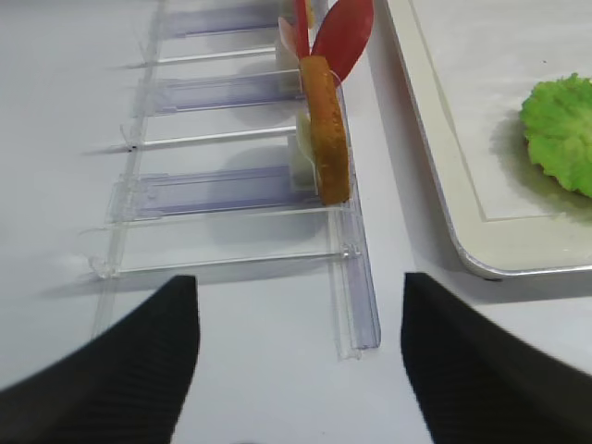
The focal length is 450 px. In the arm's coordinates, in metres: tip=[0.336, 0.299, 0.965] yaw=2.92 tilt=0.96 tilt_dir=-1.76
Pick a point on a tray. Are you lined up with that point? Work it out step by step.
Tray: pixel (509, 247)
Spot straight below the gripper: (312, 409)
Error right in the image: about 0.135 m
Error up in the image: about 0.096 m
Image right, in the arm's axes = (cos(yaw), sin(yaw)) = (cos(2.92), sin(2.92)) = (-0.976, 0.220)
Image up, in the arm's axes = (-sin(yaw), cos(yaw)) = (-0.220, -0.976)
Move = error right * image right + error up * image up = 0.135 * (-0.976, 0.220) + 0.096 * (-0.220, -0.976) = (-0.153, -0.064) m
New position = tip + move = (0.336, 0.299) + (-0.153, -0.064) = (0.183, 0.235) m
Distance to move = sqrt((-0.153)^2 + (-0.064)^2) = 0.166 m
Lined up (within 0.02 m)? 0.166 >= 0.02, so no
